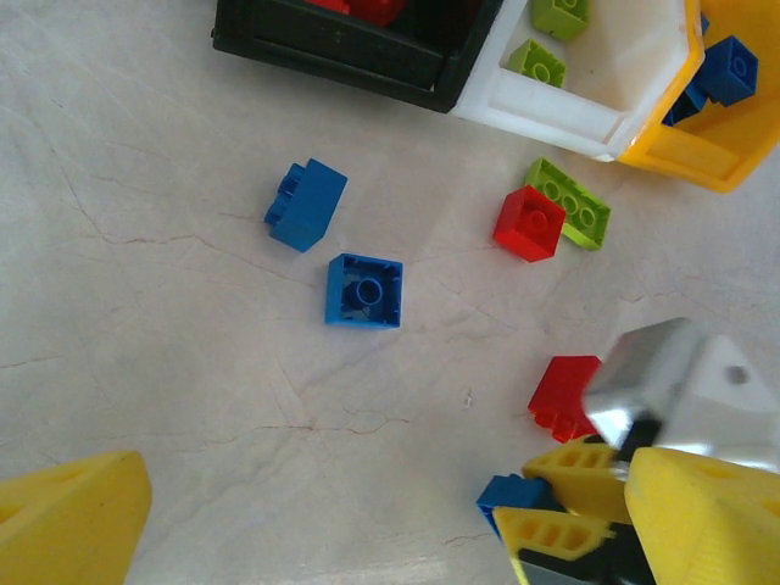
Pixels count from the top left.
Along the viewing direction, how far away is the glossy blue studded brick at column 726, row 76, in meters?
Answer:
0.316 meters
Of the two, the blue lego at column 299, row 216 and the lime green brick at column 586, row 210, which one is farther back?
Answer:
the lime green brick
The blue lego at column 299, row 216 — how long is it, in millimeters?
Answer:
40 millimeters
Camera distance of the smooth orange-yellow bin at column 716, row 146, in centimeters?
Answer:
31.9 centimeters
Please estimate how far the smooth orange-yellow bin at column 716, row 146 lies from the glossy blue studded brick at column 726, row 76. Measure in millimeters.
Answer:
47 millimeters
